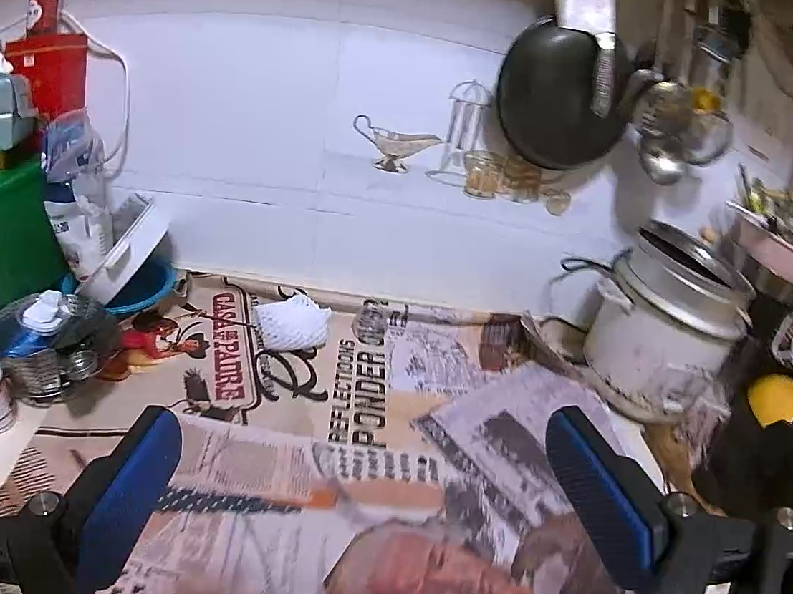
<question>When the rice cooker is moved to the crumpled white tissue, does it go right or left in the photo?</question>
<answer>left</answer>
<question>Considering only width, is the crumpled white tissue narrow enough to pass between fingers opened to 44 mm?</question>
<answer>nope</answer>
